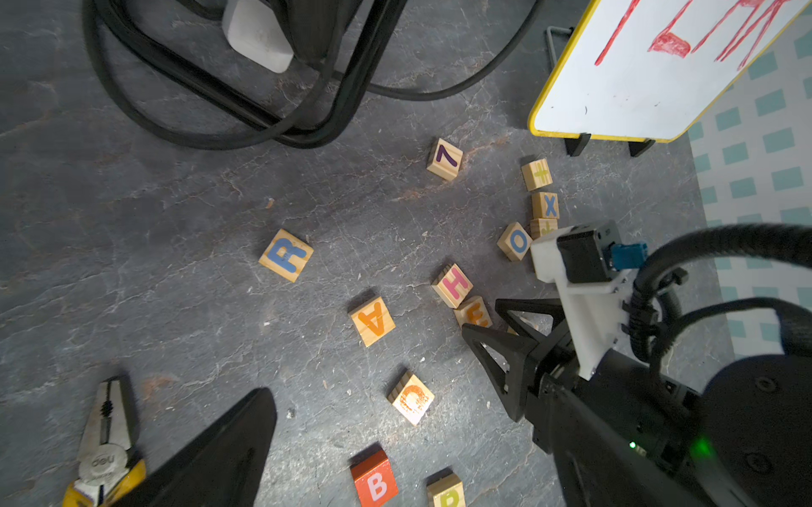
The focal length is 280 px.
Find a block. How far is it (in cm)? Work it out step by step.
Position in the image: (286, 256)
Endpoints: (269, 245), (304, 266)
Span in pixels = sqrt((304 - 269)^2 + (266 - 245)^2) = 41 px
Actual span ≈ 3.0 cm
Depth = focal length * actual span / span in pixels = 280 * 3.0 / 41 = 20.5 cm
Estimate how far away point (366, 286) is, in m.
0.255
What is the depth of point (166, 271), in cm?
20.0
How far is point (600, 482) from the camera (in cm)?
7.2
